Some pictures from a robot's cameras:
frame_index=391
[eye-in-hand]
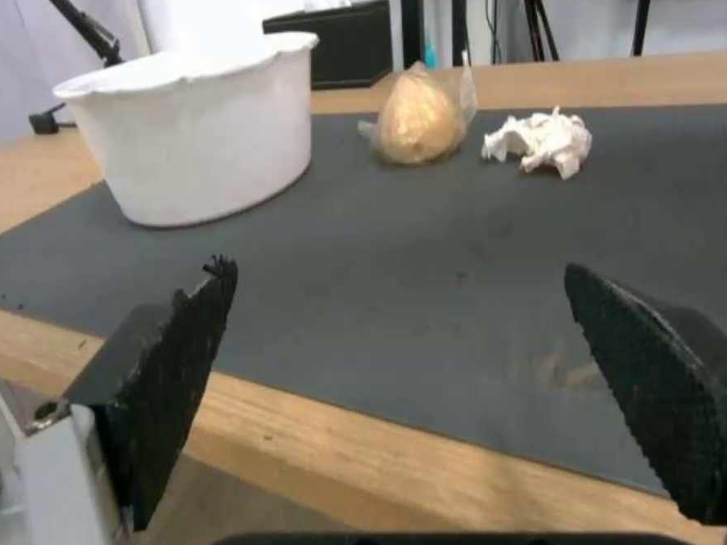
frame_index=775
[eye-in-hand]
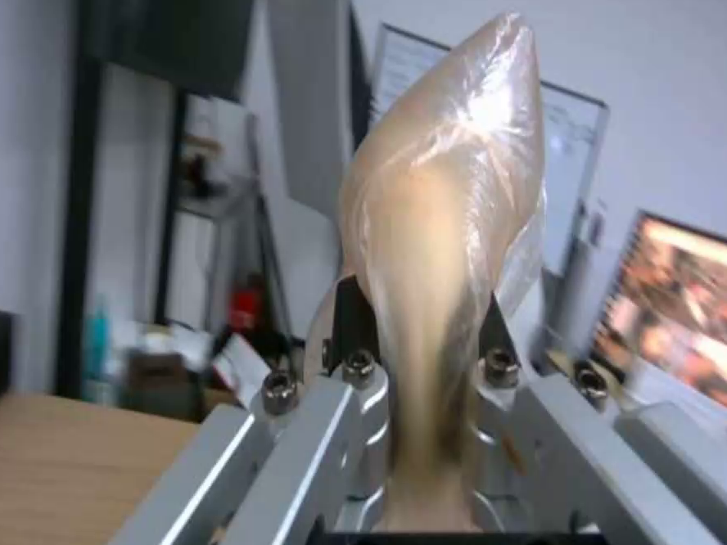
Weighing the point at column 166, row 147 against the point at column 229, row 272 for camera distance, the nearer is the point at column 166, row 147.
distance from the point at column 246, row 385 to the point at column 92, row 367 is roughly 883 mm
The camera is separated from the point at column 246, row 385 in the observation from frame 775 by 1744 mm.
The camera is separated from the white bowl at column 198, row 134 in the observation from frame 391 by 309 mm.
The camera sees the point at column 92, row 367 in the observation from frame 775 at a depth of 891 mm.
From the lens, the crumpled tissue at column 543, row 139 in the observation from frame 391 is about 339 mm away.
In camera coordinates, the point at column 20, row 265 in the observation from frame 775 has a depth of 745 mm.
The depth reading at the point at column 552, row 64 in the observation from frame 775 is 2749 mm.
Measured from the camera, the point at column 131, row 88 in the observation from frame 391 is 284 mm away.
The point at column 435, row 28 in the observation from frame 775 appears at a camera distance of 2703 mm.
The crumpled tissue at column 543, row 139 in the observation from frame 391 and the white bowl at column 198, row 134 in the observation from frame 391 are 282 mm apart.
